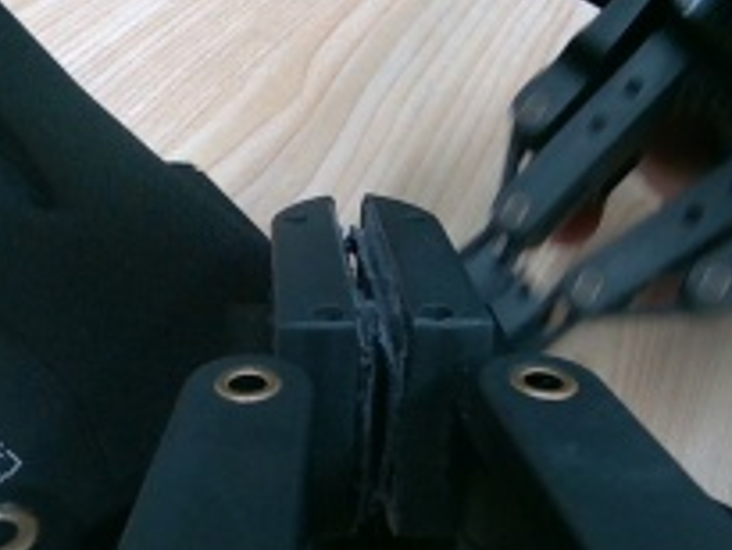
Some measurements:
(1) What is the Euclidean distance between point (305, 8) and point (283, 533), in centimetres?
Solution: 27.5 centimetres
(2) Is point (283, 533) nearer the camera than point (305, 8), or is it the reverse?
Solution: point (283, 533)
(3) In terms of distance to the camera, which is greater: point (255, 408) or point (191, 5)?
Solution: point (191, 5)
